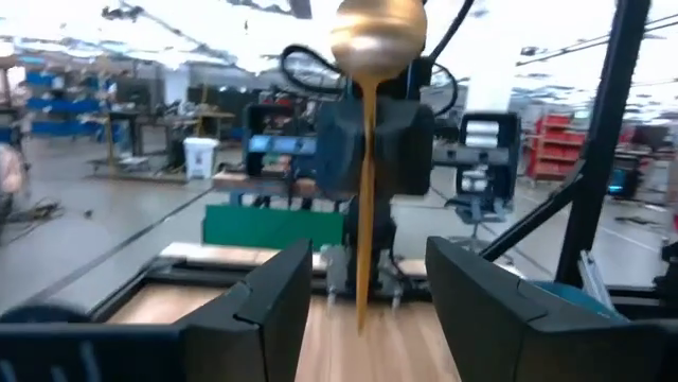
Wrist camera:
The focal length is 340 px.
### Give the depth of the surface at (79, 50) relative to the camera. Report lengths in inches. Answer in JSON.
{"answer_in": 188.8}

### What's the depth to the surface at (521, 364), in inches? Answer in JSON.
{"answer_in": 2.4}

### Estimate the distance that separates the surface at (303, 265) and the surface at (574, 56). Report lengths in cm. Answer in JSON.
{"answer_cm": 552.5}

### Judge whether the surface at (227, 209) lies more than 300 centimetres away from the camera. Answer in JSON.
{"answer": false}

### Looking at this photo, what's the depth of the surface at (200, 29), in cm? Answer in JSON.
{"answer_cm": 474.0}

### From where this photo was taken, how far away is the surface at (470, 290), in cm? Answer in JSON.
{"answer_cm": 7.7}

